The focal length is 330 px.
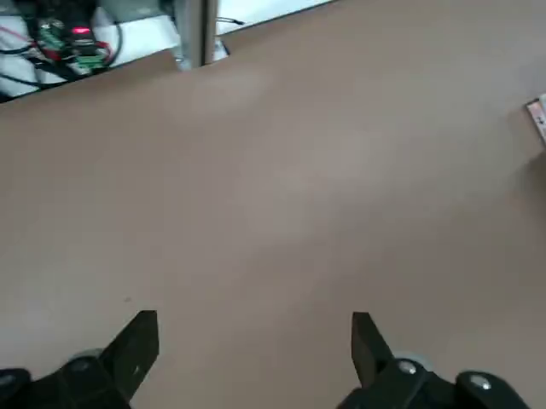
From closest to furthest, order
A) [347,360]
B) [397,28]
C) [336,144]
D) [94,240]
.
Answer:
[94,240]
[347,360]
[336,144]
[397,28]

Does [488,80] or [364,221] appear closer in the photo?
[364,221]

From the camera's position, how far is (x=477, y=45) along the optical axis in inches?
24.01

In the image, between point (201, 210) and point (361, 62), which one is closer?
point (201, 210)

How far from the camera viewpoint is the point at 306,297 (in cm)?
47.3

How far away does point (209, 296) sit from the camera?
443mm

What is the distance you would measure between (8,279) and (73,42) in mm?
319

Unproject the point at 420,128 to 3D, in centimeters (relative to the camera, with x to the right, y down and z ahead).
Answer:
(24.6, -13.7, 55.6)

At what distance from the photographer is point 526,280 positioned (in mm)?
562

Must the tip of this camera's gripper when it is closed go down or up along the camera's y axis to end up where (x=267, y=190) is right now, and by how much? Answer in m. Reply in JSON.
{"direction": "up", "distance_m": 0.078}

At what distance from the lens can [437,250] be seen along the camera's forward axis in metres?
0.531

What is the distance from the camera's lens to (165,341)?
0.424 metres

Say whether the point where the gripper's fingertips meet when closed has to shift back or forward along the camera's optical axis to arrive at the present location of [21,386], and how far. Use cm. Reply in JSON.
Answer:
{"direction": "back", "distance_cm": 6.5}

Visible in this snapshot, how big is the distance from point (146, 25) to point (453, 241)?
1.919 feet

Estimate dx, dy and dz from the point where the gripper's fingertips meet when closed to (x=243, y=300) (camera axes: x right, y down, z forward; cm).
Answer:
(-3.4, 7.4, 29.7)

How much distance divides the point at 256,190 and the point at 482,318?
0.421 m

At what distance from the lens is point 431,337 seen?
507 mm

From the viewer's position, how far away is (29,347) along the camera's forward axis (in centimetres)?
39.0

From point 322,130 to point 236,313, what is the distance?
0.981 ft

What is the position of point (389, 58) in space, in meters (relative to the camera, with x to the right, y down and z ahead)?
(0.196, -0.258, 0.562)

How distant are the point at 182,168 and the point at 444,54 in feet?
1.646

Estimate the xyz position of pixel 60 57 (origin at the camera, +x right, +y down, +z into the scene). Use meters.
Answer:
(-0.290, -0.206, 0.445)

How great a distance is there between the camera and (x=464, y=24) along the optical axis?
610 millimetres

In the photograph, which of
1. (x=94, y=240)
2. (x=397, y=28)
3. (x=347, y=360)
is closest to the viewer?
(x=94, y=240)

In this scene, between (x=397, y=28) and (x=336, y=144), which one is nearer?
(x=336, y=144)

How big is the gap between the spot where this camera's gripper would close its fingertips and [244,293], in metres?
0.307

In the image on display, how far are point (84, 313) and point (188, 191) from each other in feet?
0.654
